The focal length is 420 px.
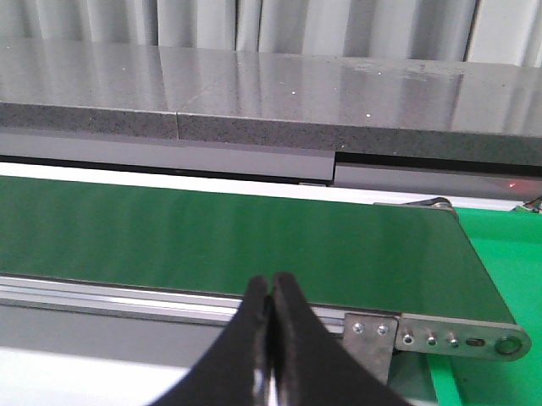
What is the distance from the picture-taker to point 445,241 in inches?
13.84

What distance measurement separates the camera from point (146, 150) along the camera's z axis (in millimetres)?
610

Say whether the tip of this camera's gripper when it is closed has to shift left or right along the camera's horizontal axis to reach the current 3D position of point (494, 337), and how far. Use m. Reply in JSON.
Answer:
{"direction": "right", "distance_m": 0.140}

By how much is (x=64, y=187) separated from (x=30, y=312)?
4.84 inches

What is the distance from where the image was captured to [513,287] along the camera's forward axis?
1.341 ft

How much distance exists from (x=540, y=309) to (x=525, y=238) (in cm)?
11.3

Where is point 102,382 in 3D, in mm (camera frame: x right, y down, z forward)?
(-119, 136, 301)

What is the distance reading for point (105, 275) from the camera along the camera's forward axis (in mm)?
296

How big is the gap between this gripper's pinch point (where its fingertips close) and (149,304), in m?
0.199

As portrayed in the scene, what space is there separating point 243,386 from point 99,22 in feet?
4.189

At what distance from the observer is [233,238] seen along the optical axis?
34.5 cm

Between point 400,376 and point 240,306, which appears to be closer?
point 240,306

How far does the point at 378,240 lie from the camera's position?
0.349m

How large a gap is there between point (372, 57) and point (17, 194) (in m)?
0.914

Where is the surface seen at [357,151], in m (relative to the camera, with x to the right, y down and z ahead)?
(0.121, -0.056, 0.562)

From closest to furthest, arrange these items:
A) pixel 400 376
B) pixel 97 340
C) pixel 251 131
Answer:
pixel 400 376 → pixel 97 340 → pixel 251 131

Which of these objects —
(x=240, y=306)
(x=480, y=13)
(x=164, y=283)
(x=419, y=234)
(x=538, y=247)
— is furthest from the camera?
(x=480, y=13)

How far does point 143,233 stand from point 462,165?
44.1 centimetres

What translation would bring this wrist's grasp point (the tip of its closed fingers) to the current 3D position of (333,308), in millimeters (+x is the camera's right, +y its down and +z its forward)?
(40, 45, 161)

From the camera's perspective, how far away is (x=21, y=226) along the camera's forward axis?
35.0 cm

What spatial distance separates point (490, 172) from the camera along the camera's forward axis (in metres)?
0.574

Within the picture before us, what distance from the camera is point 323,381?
0.217 feet

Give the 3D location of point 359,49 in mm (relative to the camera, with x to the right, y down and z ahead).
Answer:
(240, -379, 1103)

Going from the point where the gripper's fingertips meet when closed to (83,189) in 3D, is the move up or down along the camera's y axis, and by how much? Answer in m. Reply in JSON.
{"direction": "up", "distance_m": 0.035}

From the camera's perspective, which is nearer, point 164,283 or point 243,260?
point 164,283

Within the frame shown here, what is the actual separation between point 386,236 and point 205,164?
0.329m

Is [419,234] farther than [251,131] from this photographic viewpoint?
No
